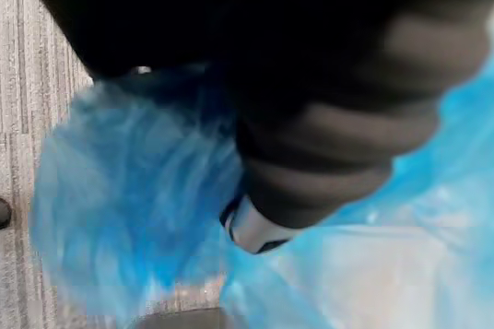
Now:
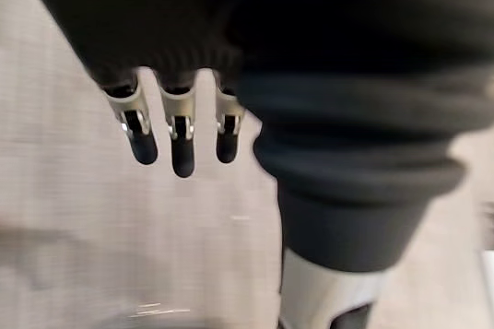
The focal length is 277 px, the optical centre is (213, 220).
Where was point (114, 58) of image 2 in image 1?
on the gripper
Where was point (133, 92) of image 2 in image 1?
on the gripper
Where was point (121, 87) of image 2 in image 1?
on the gripper
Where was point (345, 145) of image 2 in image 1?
on the gripper
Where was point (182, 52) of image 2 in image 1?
on the gripper
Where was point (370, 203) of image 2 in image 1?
on the gripper
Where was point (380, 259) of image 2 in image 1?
on the gripper
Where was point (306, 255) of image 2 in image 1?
on the gripper
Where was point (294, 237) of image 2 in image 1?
on the gripper
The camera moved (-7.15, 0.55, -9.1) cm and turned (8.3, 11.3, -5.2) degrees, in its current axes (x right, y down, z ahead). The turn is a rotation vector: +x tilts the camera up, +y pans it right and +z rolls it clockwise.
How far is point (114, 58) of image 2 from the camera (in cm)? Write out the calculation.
In image 1: it moves with the camera, so can't triangulate
Depth by eye: about 7.1 cm
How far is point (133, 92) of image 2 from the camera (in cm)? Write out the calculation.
In image 1: it moves with the camera, so can't triangulate
Depth by eye: about 11.5 cm
